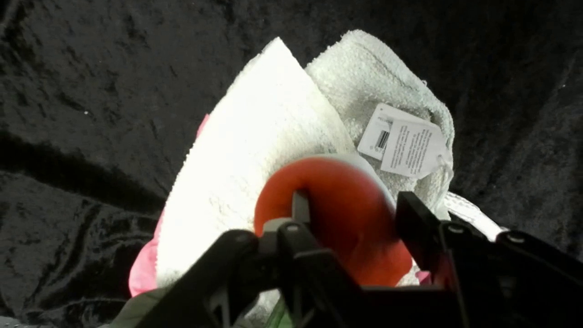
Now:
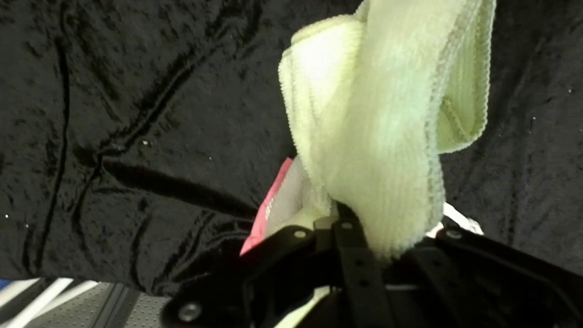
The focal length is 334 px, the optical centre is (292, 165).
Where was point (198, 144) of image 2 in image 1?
[65, 89]
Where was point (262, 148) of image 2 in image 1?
[166, 98]
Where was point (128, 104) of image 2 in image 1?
out of view
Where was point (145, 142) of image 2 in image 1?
out of view
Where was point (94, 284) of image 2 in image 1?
hidden
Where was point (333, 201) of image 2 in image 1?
moved
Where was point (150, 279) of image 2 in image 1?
[18, 299]
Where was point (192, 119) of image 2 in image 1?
[51, 46]
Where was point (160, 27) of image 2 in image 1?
out of view
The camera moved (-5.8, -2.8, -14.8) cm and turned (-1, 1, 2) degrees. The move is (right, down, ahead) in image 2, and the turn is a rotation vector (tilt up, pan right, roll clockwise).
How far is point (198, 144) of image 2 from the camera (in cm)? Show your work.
In image 1: (65, 89)
Lens distortion: small
Without the rotation = (65, 89) rotated by (1, -1, -2) degrees = (53, 90)
Disparity in x = 53 - 198 = -145 px
Pixels from centre = 53 - 292 = -239 px
Depth = (focal length * move right - pixels from centre * move ahead) / disparity = (334 * (-5.8) - (-239) * (-14.8)) / (-145) = (-1937.2 - 3537.2) / (-145) = -5474.4 / (-145) = 37.8 cm
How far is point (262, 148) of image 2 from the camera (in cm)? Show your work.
In image 1: (166, 98)
Lens distortion: small
Without the rotation = (166, 98) rotated by (1, -1, -2) degrees = (156, 96)
Disparity in x = 156 - 262 = -106 px
Pixels from centre = 156 - 292 = -136 px
Depth = (focal length * move right - pixels from centre * move ahead) / disparity = (334 * (-5.8) - (-136) * (-14.8)) / (-106) = (-1937.2 - 2012.8) / (-106) = -3950 / (-106) = 37.3 cm
